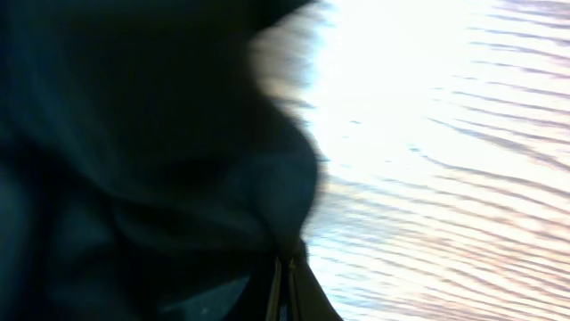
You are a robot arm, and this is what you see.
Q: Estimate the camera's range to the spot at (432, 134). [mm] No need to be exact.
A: Around 100 millimetres.
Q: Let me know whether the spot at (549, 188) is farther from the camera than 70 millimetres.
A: Yes.
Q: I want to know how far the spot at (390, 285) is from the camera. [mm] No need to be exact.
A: Around 117 millimetres.
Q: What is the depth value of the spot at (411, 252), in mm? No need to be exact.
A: Around 113 millimetres.
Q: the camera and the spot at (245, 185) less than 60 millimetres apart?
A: No.
